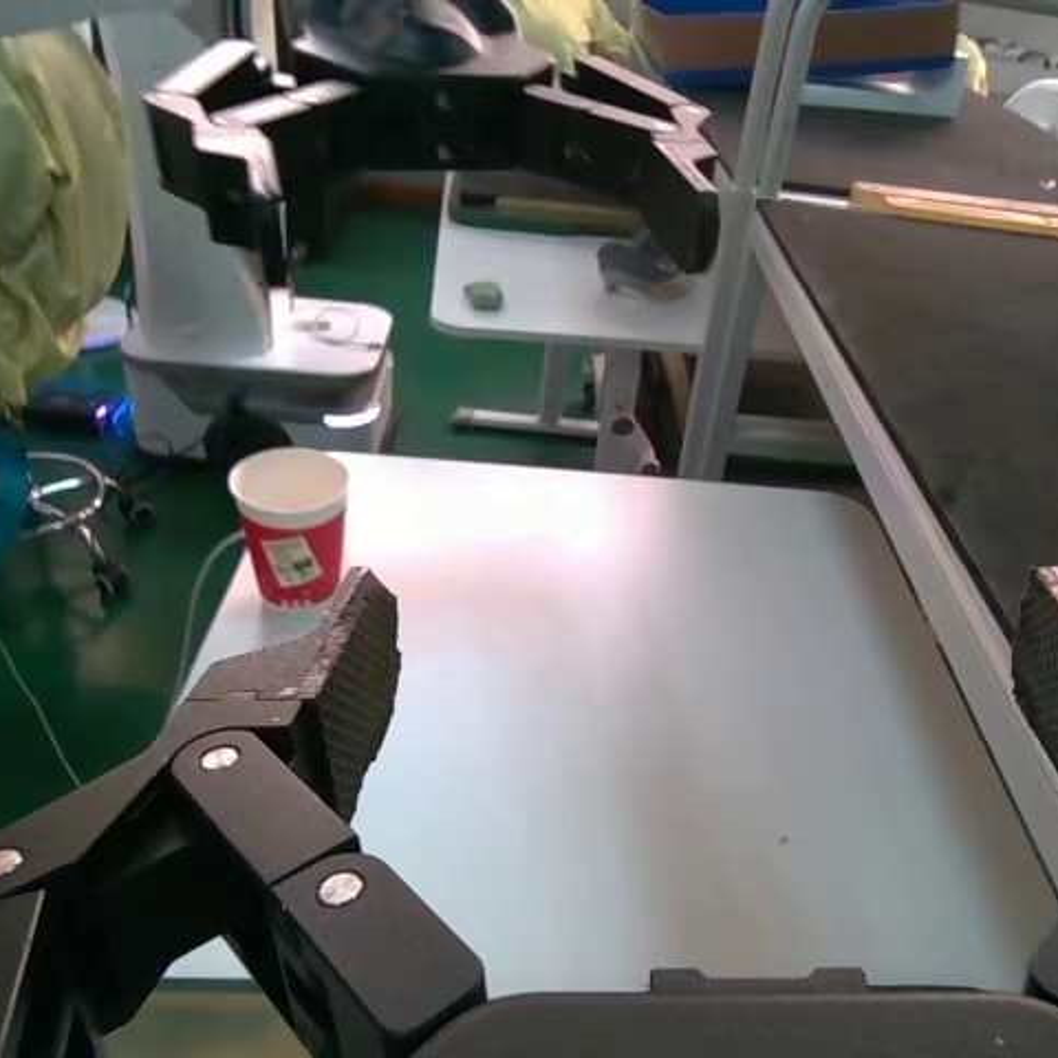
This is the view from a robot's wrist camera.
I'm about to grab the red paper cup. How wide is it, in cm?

Roughly 7.2cm

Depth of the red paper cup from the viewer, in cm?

Roughly 70.2cm

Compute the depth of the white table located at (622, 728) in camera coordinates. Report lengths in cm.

Roughly 68.5cm

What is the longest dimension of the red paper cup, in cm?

Roughly 12.6cm

